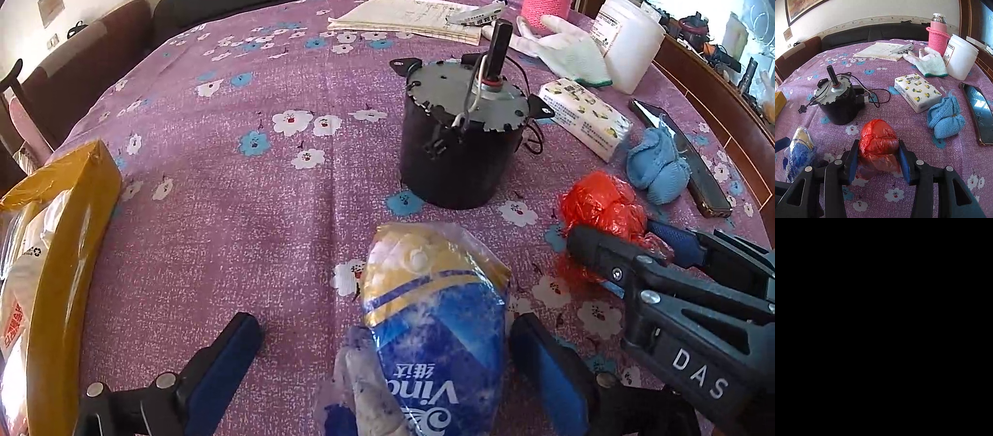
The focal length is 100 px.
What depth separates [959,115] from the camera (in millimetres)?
106

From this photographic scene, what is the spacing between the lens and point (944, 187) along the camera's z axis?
0.155 ft

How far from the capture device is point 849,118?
150mm

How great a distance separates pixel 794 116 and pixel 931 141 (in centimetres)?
27.3

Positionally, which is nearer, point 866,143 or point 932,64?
point 866,143

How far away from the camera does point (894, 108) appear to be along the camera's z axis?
164mm

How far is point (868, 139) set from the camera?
10.0 centimetres

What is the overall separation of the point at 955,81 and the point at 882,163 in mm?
251

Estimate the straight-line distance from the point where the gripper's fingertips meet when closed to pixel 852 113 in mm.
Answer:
61

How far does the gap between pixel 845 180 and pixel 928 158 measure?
98 millimetres

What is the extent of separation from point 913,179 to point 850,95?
0.118 meters

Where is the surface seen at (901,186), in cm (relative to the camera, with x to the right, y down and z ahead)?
(2.1, 8.5, 8.9)

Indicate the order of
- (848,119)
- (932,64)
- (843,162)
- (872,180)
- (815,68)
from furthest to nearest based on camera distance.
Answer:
1. (815,68)
2. (932,64)
3. (848,119)
4. (872,180)
5. (843,162)

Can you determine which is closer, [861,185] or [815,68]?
[861,185]

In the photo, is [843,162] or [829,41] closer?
[843,162]

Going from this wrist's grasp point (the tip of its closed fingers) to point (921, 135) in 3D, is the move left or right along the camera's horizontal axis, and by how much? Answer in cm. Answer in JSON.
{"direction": "right", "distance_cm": 5.6}

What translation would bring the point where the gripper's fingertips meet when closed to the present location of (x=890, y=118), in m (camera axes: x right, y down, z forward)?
(0.016, -0.030, 0.026)

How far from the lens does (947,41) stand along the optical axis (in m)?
0.281

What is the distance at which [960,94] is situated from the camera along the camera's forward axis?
18.0 centimetres

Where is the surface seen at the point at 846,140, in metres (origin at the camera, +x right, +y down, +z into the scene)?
(-0.053, 0.044, 0.132)

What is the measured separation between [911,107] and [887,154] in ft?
0.305

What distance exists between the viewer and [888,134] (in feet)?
0.352

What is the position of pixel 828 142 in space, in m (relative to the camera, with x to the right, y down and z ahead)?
(-0.082, 0.048, 0.131)

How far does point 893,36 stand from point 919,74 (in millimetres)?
1206

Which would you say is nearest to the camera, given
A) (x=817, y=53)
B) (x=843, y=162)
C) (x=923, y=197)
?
(x=923, y=197)

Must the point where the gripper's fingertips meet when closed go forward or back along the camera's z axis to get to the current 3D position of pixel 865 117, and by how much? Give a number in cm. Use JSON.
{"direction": "forward", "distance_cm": 3.0}

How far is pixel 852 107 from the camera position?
143 millimetres
